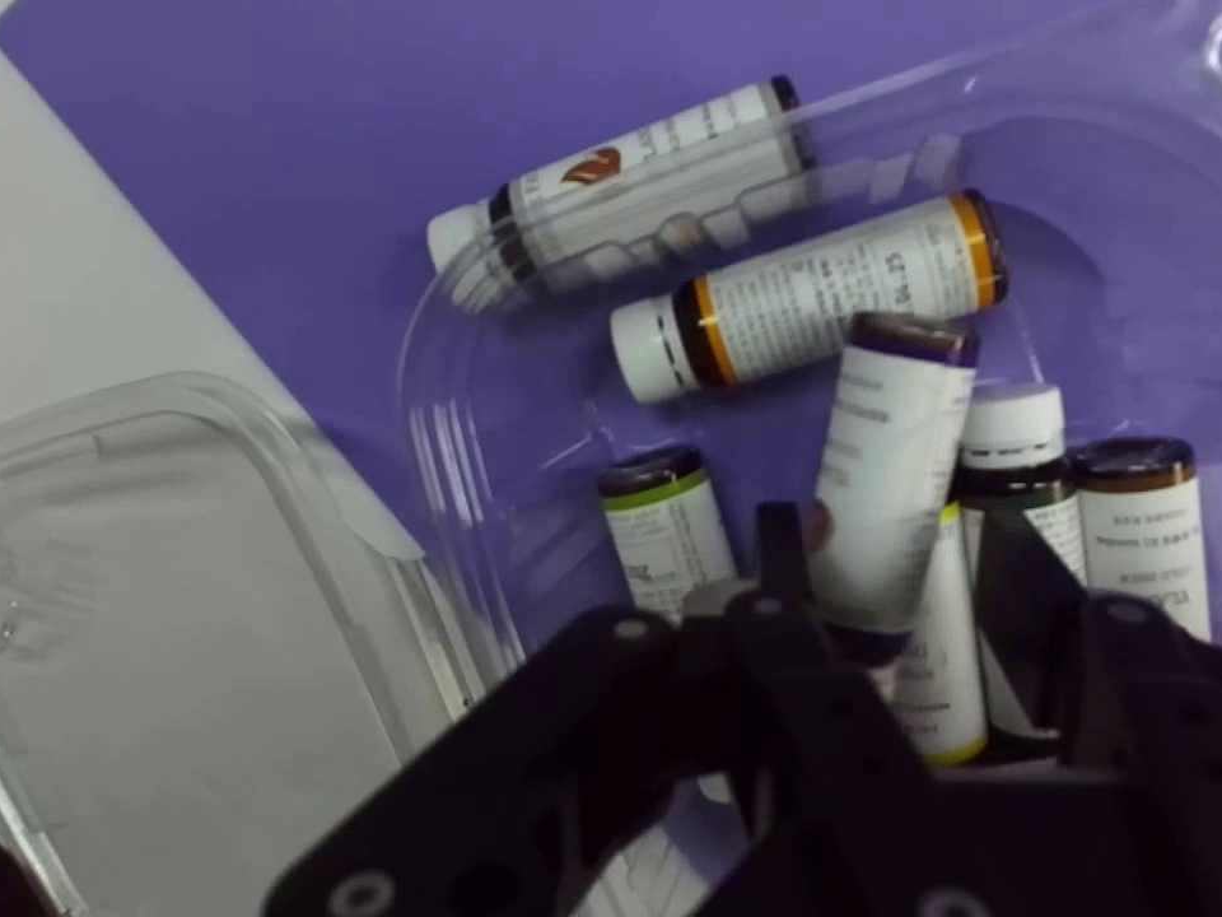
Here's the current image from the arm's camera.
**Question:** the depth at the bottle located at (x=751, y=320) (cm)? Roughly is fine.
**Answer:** 18 centimetres, roughly.

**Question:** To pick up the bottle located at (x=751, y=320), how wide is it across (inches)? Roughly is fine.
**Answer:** Best guess: 1 inch.

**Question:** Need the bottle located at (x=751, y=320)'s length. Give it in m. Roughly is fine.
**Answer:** I'd say 0.08 metres.

